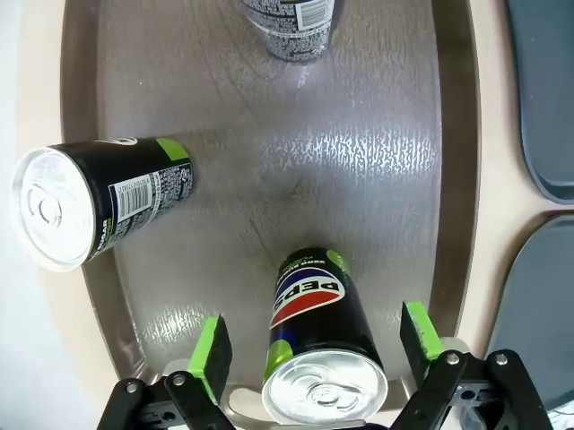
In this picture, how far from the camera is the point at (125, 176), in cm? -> Approx. 13 cm.
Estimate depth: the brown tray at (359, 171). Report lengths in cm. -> Approx. 21 cm.
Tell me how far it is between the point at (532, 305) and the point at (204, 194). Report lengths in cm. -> Approx. 30 cm.
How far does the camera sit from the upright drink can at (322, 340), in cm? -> Approx. 12 cm.
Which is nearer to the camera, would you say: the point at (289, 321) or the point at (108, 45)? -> The point at (289, 321).
